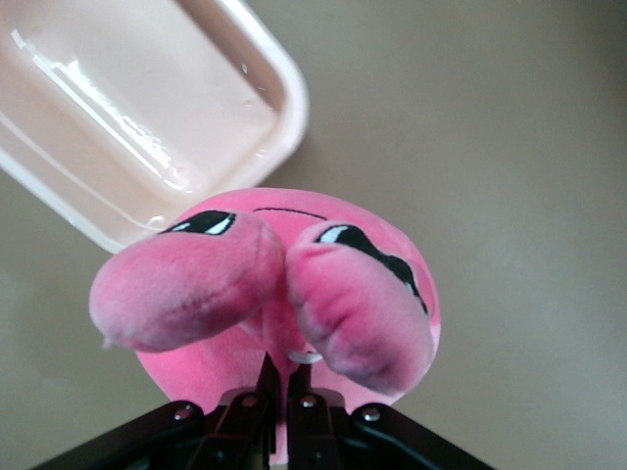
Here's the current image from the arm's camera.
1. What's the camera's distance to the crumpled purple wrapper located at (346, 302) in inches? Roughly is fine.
This image doesn't seem to have a crumpled purple wrapper in it.
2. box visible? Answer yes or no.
yes
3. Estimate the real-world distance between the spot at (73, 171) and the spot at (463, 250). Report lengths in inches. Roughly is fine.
19 inches
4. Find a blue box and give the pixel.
I don't see the blue box anywhere in the frame.
